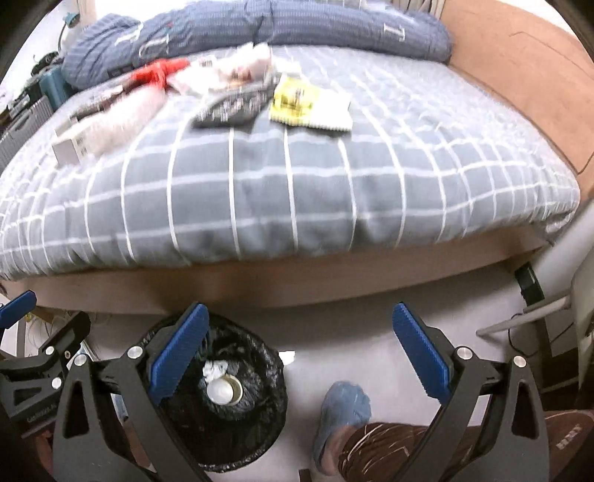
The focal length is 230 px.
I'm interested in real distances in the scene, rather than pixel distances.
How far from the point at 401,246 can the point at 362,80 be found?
0.316 meters

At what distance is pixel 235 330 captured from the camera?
1.096 feet

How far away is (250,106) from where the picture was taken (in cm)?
19.8

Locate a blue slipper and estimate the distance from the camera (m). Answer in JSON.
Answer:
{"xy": [343, 415], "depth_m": 0.421}

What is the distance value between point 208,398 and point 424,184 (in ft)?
1.973

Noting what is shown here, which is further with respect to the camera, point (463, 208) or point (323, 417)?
point (323, 417)

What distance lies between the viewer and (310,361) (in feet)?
1.788

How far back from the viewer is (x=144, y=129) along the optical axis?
0.591ft

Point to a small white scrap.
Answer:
[287, 357]

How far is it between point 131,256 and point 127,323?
60.7cm

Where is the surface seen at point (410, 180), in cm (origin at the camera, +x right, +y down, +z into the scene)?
(9.5, -5.4, 18.2)

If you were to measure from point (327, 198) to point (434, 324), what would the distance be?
26.17 inches

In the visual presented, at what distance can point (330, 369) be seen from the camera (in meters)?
0.537

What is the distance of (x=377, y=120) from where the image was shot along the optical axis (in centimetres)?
21.8

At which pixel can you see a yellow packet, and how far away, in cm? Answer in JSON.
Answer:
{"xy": [297, 101], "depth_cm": 20.5}

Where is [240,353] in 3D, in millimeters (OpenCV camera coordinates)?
(-116, 209, 382)

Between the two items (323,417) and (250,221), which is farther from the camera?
(323,417)

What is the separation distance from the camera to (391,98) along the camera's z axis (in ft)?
0.932

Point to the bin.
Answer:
(256, 426)

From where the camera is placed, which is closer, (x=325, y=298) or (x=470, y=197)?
(x=470, y=197)

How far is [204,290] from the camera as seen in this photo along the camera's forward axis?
277 mm
